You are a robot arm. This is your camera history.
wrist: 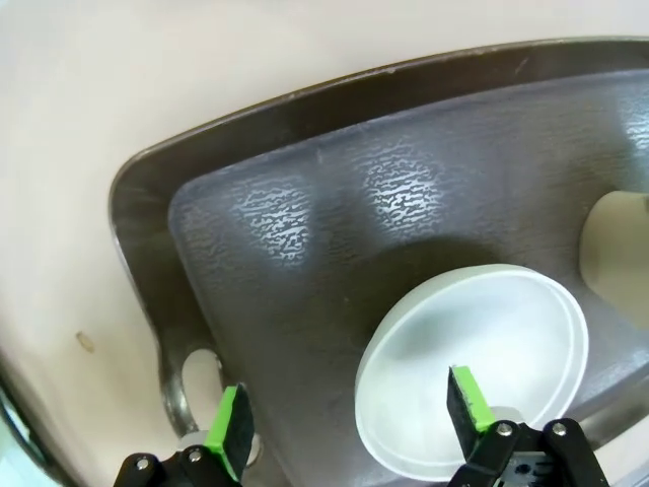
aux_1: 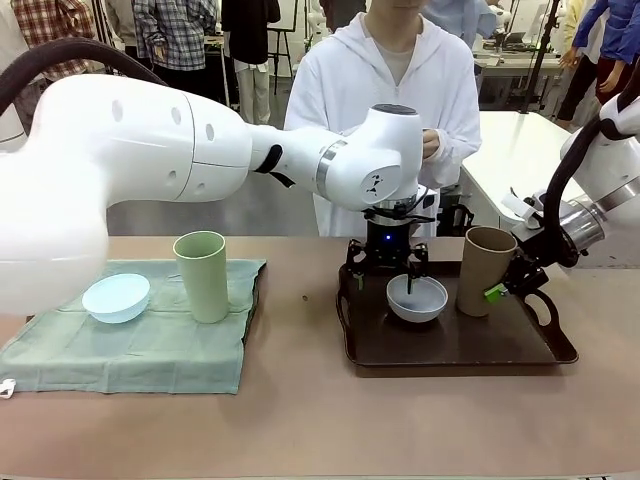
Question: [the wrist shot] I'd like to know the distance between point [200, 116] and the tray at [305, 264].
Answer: 8.6 cm

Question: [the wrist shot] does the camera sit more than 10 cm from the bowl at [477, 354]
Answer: Yes

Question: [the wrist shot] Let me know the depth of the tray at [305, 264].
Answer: 17.8 cm

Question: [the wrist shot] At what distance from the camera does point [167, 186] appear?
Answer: 16.0 cm

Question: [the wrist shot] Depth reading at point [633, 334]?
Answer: 20.6 cm

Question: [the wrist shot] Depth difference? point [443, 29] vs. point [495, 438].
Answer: 7.3 cm

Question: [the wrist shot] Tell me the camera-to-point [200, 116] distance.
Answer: 15.4 cm

